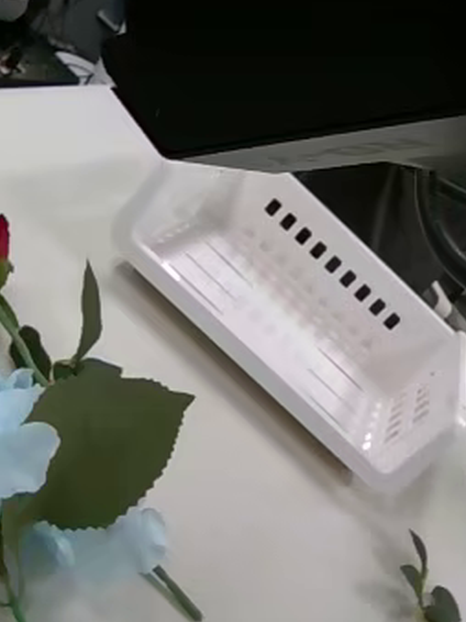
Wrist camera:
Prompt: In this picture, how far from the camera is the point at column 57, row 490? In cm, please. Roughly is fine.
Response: 35 centimetres.

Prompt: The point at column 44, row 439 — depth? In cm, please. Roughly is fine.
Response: Around 31 centimetres.

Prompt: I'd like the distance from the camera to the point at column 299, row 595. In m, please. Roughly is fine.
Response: Roughly 0.52 metres.

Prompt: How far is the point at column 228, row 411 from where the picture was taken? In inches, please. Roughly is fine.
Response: 25 inches or so.

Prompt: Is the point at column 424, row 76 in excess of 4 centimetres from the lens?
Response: Yes.

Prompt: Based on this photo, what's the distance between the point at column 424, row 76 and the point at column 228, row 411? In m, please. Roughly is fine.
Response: Best guess: 0.57 metres.

